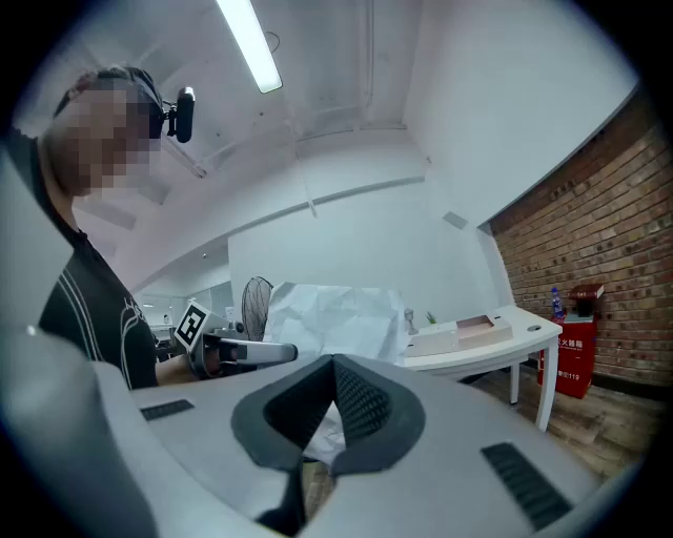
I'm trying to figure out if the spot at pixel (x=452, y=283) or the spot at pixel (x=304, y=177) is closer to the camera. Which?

The spot at pixel (x=452, y=283).

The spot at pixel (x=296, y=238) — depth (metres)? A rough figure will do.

About 1.4 metres.

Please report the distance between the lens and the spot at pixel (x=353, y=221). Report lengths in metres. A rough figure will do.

About 1.4 metres.

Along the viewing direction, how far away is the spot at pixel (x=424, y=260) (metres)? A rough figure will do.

About 1.3 metres.

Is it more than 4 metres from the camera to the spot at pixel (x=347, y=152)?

Nope.

